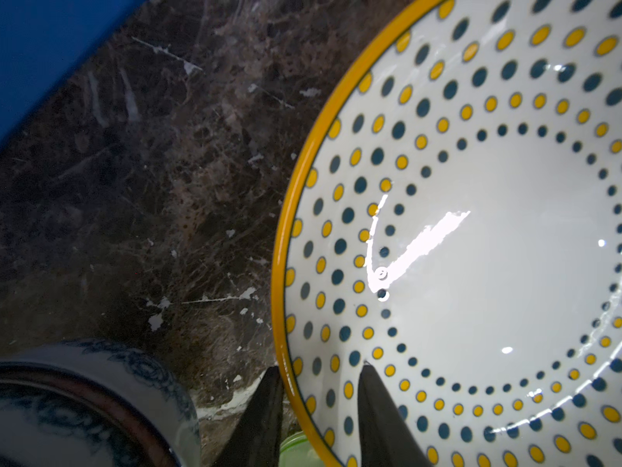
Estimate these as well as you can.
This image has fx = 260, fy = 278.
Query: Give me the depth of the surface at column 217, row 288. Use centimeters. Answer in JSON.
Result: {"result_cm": 15.2}
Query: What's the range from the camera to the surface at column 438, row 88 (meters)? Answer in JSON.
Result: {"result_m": 0.093}
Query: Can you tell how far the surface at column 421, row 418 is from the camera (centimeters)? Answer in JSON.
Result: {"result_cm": 12.4}
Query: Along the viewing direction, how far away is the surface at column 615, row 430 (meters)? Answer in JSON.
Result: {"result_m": 0.119}
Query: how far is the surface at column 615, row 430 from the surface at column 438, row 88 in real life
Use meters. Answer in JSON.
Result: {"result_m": 0.170}
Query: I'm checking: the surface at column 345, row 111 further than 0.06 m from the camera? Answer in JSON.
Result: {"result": true}
